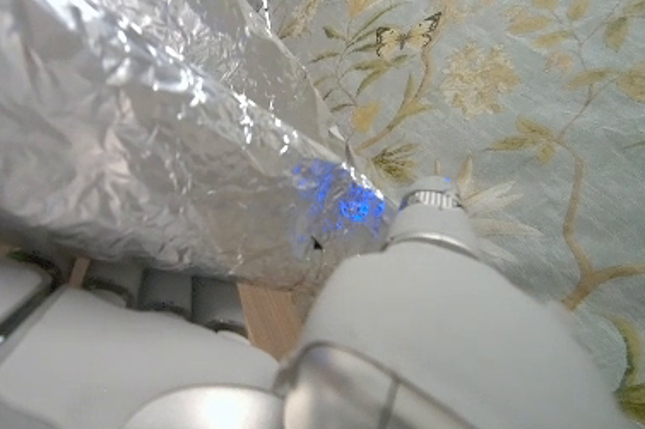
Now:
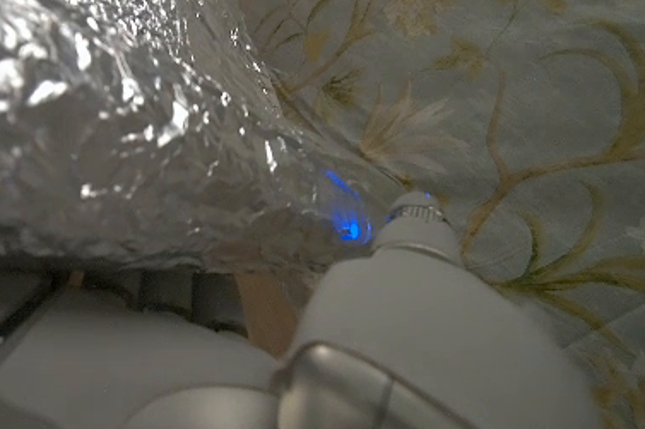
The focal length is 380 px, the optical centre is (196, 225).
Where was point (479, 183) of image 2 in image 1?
[556, 277]
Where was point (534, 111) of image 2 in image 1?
[620, 204]
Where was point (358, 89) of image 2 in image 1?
[412, 164]
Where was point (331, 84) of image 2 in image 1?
[382, 156]
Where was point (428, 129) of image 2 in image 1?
[493, 212]
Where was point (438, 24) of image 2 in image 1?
[502, 104]
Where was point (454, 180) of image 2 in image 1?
[525, 270]
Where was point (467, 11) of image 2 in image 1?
[535, 92]
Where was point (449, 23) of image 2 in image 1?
[513, 103]
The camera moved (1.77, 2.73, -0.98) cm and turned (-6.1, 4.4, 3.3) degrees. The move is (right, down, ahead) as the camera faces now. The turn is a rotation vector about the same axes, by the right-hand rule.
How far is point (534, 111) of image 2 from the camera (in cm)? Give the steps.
Match in image 1: (620, 204)
Lens distortion: small, but non-square pixels can throw off triangulation
Depth ≈ 37.4 cm
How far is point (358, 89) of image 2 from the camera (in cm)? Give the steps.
Match in image 1: (412, 164)
Lens distortion: small, but non-square pixels can throw off triangulation
Depth ≈ 49.2 cm
